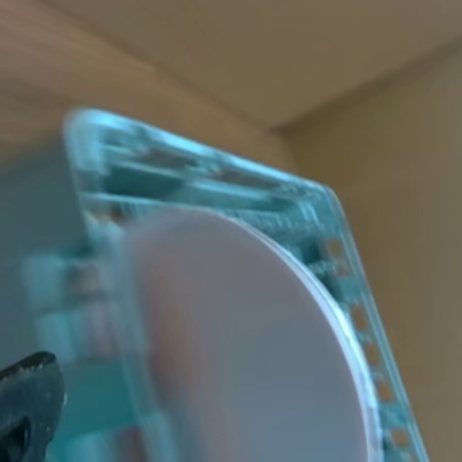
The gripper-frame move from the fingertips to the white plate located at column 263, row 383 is 0.3 cm to the left, 7.5 cm down and 6.9 cm forward.
